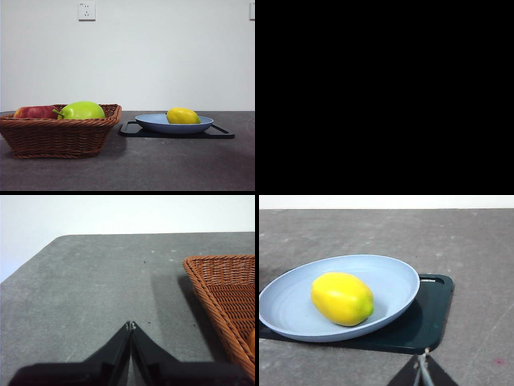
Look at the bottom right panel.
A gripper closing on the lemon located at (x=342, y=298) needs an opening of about 7.2 cm.
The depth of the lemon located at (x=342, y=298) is 30.7 cm.
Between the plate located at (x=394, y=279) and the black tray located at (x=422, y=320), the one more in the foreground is the black tray.
